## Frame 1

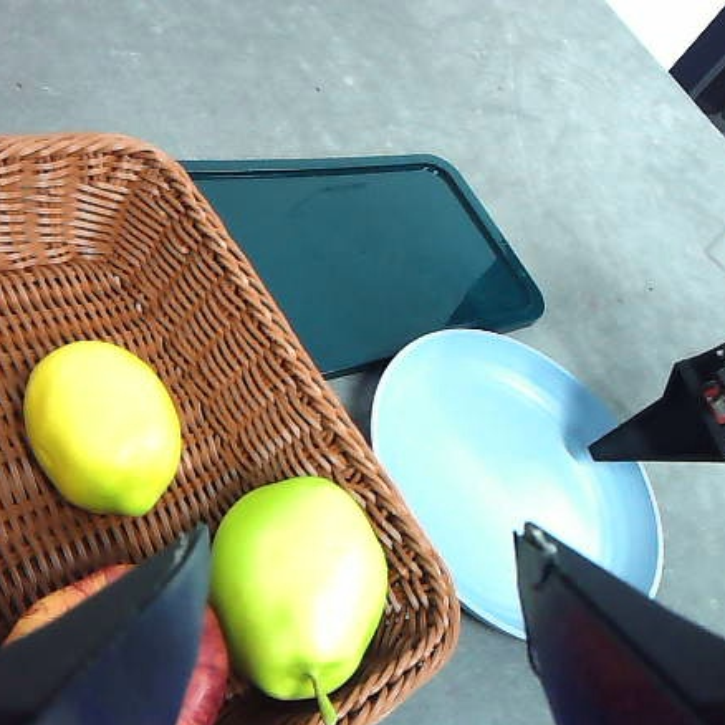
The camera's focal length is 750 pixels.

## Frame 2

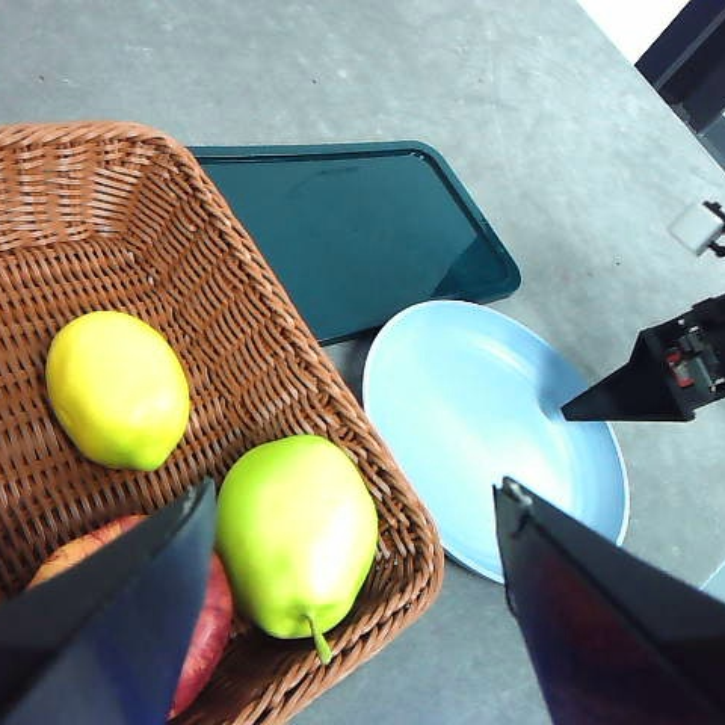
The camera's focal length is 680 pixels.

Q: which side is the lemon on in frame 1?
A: left
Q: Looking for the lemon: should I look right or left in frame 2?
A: left
